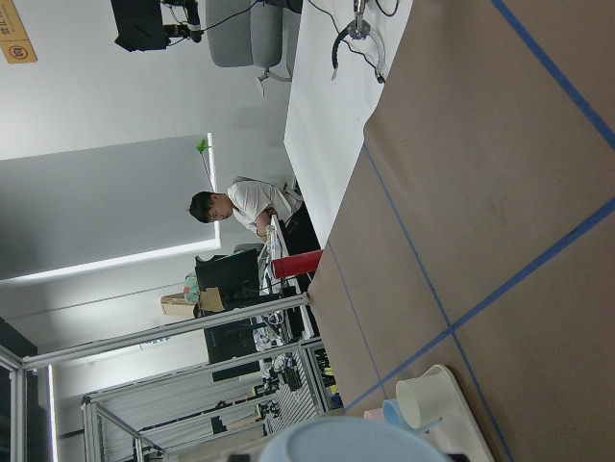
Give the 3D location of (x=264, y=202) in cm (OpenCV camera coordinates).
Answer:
(-26.9, -16.5, 272.4)

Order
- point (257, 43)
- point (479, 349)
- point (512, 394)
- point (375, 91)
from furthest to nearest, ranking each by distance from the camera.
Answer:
point (257, 43) → point (375, 91) → point (479, 349) → point (512, 394)

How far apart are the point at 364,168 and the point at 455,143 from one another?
314 millimetres

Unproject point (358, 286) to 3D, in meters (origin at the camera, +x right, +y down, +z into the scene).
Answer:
(0.121, 0.137, 1.071)

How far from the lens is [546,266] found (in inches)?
19.59

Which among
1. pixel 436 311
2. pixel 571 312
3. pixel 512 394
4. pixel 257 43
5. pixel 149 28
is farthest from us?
pixel 257 43

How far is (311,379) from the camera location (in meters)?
1.985

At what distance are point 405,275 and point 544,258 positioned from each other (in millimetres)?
341

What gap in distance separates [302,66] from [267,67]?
130.6cm

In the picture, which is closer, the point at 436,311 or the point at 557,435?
the point at 557,435

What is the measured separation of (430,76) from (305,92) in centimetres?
91.5

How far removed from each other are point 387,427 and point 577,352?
34.0cm

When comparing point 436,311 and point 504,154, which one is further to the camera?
point 436,311

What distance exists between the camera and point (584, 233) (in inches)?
17.40

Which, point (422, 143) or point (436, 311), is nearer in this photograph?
point (422, 143)

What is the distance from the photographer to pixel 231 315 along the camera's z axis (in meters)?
1.461

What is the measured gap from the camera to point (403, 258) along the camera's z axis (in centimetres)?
82.5

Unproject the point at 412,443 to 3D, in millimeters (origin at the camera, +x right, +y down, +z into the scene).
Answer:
(55, 112, 234)

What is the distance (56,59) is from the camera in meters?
2.558

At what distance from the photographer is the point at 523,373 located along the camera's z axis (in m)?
0.568

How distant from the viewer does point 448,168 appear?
638mm

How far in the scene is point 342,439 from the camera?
0.225m

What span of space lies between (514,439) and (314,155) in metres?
1.094
